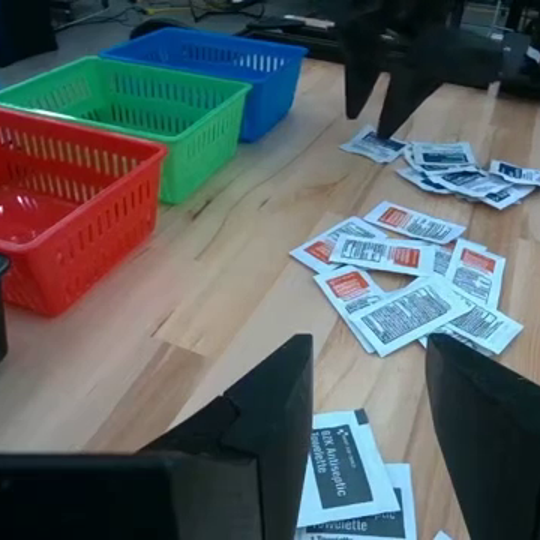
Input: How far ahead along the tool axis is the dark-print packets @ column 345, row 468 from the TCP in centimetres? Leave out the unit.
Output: 6.1
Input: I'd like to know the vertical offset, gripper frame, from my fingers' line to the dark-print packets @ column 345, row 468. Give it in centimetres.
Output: 8.5 down
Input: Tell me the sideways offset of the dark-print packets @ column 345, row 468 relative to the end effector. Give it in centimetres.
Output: 0.3 left
